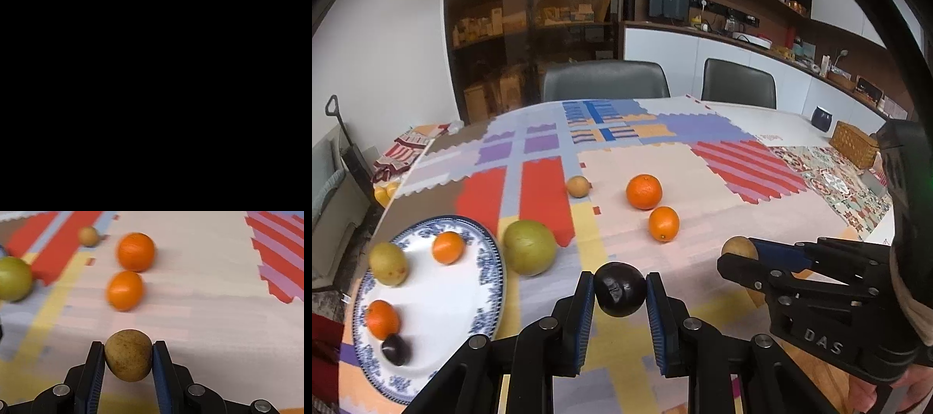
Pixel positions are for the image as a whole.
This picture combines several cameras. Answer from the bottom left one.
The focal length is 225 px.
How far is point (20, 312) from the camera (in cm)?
21.5
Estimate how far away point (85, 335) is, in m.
0.18
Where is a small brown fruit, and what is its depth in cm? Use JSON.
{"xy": [129, 354], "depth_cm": 11.0}
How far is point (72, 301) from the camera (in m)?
0.21
